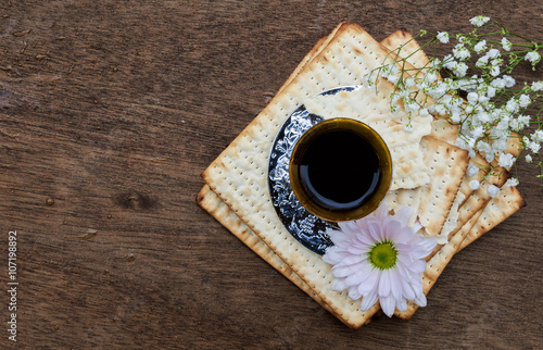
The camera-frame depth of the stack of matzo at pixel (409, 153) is 19.2 in.
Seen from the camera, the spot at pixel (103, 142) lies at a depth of 21.1 in.
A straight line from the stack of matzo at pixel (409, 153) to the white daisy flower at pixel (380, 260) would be 3.5 in long.
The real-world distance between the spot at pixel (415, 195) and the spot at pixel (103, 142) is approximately 10.7 in.
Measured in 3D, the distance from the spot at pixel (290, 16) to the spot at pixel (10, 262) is 13.0 in.
